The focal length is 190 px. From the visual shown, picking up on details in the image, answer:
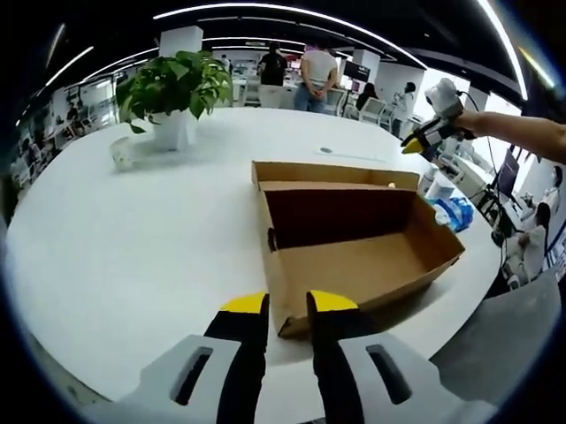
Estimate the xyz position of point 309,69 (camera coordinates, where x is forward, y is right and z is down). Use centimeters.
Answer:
(167.6, 23.1, -160.1)

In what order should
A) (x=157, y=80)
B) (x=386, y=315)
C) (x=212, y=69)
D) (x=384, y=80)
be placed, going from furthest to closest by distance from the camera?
(x=384, y=80) > (x=212, y=69) > (x=157, y=80) > (x=386, y=315)

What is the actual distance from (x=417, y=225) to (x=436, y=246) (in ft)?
0.194

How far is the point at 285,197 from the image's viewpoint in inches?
9.28

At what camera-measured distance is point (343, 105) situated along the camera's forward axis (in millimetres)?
2561

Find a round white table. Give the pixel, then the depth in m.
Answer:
(133, 229), 0.244 m

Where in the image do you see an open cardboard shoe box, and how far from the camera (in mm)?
(355, 242), 300 mm

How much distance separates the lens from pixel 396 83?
4.310 metres

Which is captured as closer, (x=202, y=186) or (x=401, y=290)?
(x=401, y=290)

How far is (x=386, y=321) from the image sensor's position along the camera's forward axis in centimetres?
19.9

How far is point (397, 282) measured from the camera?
0.246m

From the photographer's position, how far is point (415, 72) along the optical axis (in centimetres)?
354.1

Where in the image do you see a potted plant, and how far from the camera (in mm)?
[177,88], 315 mm

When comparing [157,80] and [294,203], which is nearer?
[294,203]

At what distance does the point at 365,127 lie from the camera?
0.988 m

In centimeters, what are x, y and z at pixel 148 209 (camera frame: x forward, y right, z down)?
(28.2, -26.9, -0.1)

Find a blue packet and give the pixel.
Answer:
(455, 212)

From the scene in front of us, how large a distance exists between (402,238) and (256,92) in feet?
9.850

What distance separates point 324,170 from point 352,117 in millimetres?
3105

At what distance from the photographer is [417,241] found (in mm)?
297

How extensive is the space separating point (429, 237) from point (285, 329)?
29.2cm
